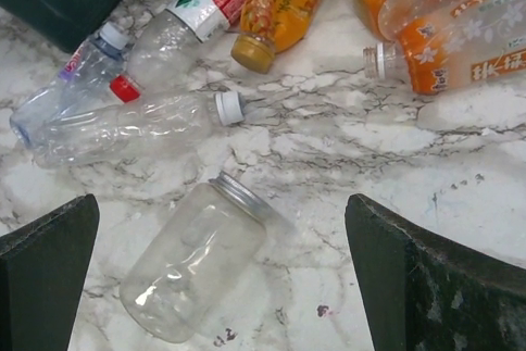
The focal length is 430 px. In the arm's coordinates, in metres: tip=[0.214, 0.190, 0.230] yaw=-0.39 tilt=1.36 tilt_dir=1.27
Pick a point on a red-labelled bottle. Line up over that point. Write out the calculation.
Red-labelled bottle: at (200, 7)
Spot straight below the gripper: (339, 291)
Gap right in the picture ≈ -0.094 m
Gap up in the picture ≈ 0.274 m
Picture right, in the arm's axes = (cos(yaw), sin(yaw)) = (cos(-0.39), sin(-0.39)) = (0.925, -0.380)
Picture up, in the arm's axes = (-sin(yaw), cos(yaw)) = (0.380, 0.925)
Move = gap right × picture right + gap up × picture up = -0.094 × (0.925, -0.380) + 0.274 × (0.380, 0.925) = (0.017, 0.289) m
New position = tip + move = (0.214, 0.190) + (0.017, 0.289) = (0.231, 0.479) m
Length of the move = √(0.017² + 0.289²) = 0.289 m
Lined up already (within 0.02 m)? 0.289 ≥ 0.02, so no
